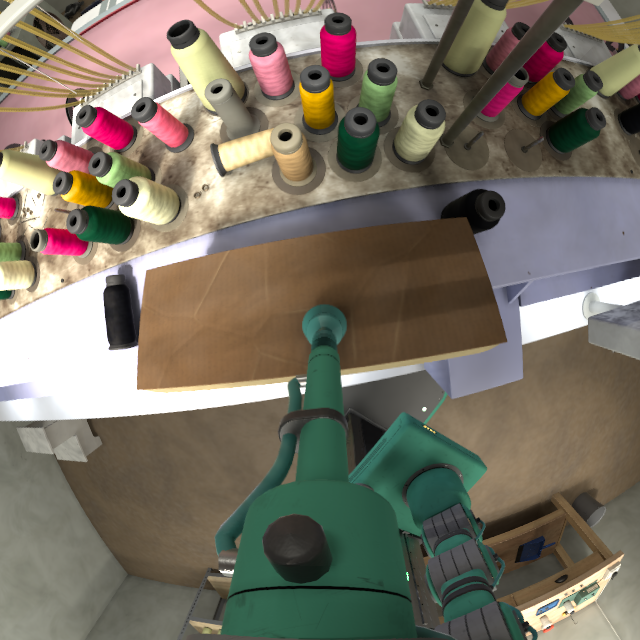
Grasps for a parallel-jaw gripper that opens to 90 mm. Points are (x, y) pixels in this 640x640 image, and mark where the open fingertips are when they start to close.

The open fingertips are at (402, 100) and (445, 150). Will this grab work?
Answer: Yes

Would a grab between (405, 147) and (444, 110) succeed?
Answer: No

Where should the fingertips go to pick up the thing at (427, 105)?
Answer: [[394, 99], [452, 153]]

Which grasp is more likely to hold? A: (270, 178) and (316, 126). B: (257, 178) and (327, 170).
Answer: A

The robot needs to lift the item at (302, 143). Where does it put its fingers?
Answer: [[257, 144], [326, 153]]

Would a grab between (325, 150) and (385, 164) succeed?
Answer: No

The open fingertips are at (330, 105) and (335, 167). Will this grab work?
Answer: No

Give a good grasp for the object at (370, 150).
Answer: [[328, 131], [388, 140]]

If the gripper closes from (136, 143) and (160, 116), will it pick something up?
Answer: No

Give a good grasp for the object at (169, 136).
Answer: [[134, 136], [174, 98]]

